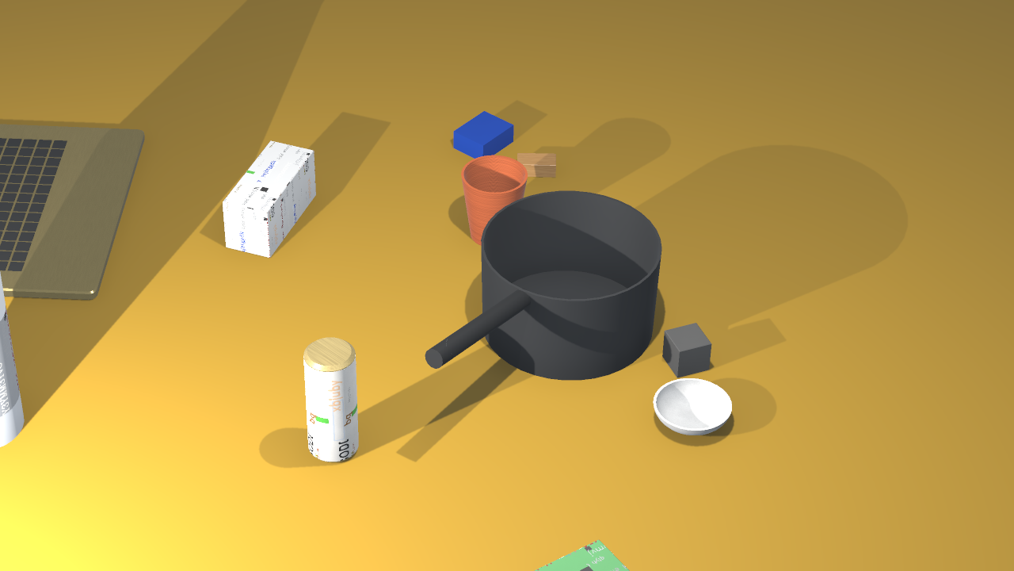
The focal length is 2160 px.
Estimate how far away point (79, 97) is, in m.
2.80
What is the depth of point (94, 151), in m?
2.69
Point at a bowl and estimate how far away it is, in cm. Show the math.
Pixel: (692, 406)
Edges: (653, 406), (731, 406)
Span in pixels = 731 − 653 = 78 px
Real span ≈ 8.4 cm
Depth = focal length × real span / span in pixels = 2160 × 8.4 / 78 = 232.6 cm
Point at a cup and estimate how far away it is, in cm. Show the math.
Pixel: (490, 189)
Edges: (466, 202), (524, 193)
Span in pixels = √((524 − 466)² + (202 − 193)²) = 59 px
Real span ≈ 6.9 cm
Depth = focal length × real span / span in pixels = 2160 × 6.9 / 59 = 252.6 cm
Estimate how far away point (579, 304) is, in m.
2.31
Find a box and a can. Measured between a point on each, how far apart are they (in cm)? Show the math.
Box: at (269, 199), depth ≈ 252.2 cm
Can: at (331, 399), depth ≈ 221.4 cm
Difference in the image plane ≈ 23.7 cm
Depth difference = 252.2 − 221.4 = 30.8 cm
Total distance = √(difference in the image plane² + depth difference²) = √(23.7² + 30.8²) = 38.9 cm
